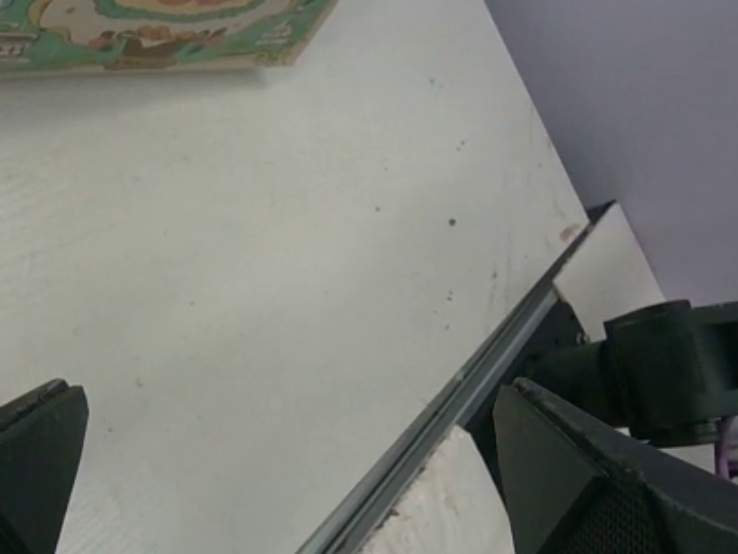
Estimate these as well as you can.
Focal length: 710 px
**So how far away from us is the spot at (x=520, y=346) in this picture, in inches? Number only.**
21.3

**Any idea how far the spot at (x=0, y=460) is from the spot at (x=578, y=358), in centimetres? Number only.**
44.0

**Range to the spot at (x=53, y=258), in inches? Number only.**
11.8

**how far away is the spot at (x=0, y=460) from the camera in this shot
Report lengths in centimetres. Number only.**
10.4

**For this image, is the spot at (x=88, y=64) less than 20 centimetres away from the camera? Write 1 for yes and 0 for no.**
0

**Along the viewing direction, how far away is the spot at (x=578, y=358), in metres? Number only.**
0.495

